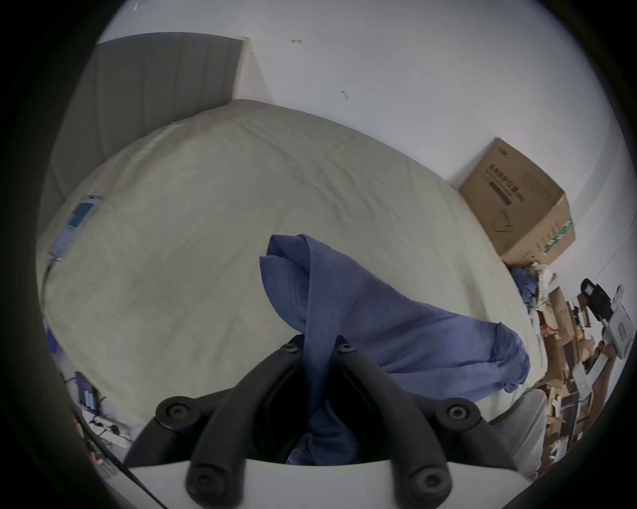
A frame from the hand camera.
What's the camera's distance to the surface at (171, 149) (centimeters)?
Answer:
The range from the camera to the surface at (171, 149) is 31 centimeters.
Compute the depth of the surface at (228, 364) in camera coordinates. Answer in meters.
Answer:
Seen from the camera, the surface at (228, 364) lies at a depth of 0.15 meters.
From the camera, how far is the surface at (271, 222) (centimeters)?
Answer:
The depth of the surface at (271, 222) is 28 centimeters.
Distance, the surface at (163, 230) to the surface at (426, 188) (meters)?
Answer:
The distance of the surface at (163, 230) from the surface at (426, 188) is about 0.83 meters.
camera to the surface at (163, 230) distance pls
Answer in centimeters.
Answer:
Measured from the camera, the surface at (163, 230) is 21 centimeters away.
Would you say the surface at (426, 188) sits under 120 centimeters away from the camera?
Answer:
Yes
